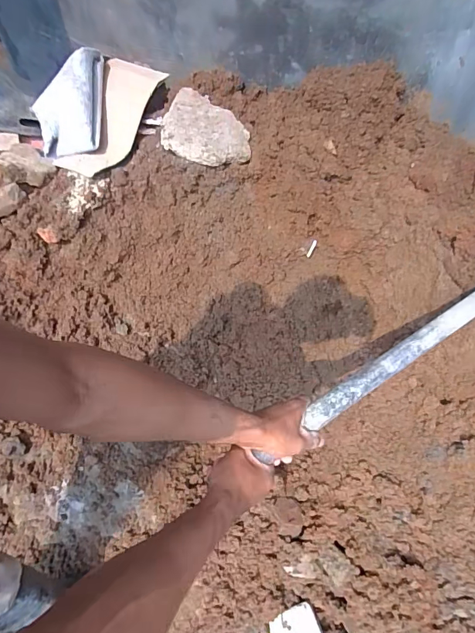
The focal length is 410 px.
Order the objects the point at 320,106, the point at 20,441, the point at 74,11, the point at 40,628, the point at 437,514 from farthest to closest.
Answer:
the point at 74,11, the point at 20,441, the point at 320,106, the point at 437,514, the point at 40,628

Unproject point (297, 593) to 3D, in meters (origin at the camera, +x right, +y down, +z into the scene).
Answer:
(0.135, 0.622, 0.915)

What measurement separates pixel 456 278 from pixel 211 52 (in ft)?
3.101

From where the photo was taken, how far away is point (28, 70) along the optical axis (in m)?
1.630

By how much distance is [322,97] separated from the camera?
0.989 m

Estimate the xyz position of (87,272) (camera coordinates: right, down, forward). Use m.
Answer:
(-0.462, -0.137, 1.258)

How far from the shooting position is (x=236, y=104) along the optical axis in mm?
1170

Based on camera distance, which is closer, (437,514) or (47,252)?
(437,514)

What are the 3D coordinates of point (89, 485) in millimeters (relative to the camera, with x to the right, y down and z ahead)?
(-405, 462, 1114)

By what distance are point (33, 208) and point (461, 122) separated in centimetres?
115.3

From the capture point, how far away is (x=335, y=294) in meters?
1.089

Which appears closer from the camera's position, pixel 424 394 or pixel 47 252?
pixel 424 394

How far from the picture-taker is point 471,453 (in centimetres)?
83.8

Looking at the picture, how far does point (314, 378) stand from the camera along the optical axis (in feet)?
3.559

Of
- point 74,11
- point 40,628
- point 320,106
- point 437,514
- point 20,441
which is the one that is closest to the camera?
point 40,628

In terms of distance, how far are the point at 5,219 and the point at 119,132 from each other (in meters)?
0.425

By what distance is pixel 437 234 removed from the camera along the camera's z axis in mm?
911

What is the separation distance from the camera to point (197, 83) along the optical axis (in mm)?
1196

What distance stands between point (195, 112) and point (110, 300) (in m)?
0.623

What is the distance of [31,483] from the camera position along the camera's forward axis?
1127mm

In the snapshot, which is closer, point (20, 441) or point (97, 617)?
point (97, 617)

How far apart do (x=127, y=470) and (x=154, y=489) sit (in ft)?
0.314

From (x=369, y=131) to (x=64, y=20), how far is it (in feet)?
3.664
